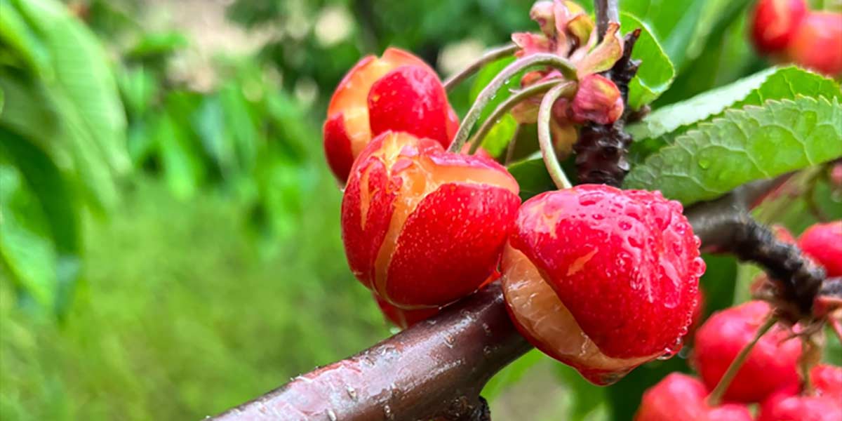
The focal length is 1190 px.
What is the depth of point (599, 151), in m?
0.16
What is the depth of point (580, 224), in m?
0.14
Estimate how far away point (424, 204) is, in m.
0.14
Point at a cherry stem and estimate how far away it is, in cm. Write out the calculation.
Pixel: (500, 81)
Opposite edges: (450, 147), (559, 56)
Apparent size = √((559 − 450)² + (147 − 56)²) = 142 px
Real size ≈ 1.8 cm
Distance = focal length × real size / apparent size = 1190 × 1.8 / 142 = 15.1 cm
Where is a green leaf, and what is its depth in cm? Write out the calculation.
Pixel: (650, 64)
Opposite edges: (639, 18), (653, 100)
Apparent size = √((653 − 639)² + (100 − 18)²) = 83 px
Real size ≈ 1.2 cm
Distance = focal length × real size / apparent size = 1190 × 1.2 / 83 = 17.2 cm
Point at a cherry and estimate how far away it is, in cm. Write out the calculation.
Pixel: (601, 277)
Opposite edges: (506, 247), (695, 306)
Apparent size = √((695 − 506)² + (306 − 247)²) = 198 px
Real size ≈ 2.3 cm
Distance = focal length × real size / apparent size = 1190 × 2.3 / 198 = 13.8 cm
